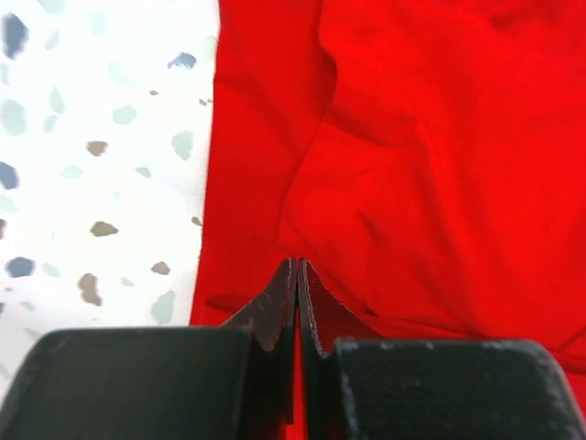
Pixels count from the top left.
> Which of the surface at (248,208) or the surface at (276,283) is the shorter distance from the camera?
(1) the surface at (276,283)
(2) the surface at (248,208)
1
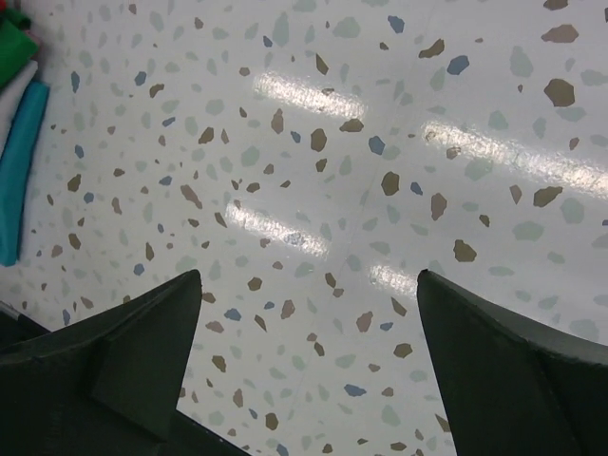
> Which of the surface at (554,381) or the surface at (299,63) is the shorter distance from the camera?
(1) the surface at (554,381)
(2) the surface at (299,63)
1
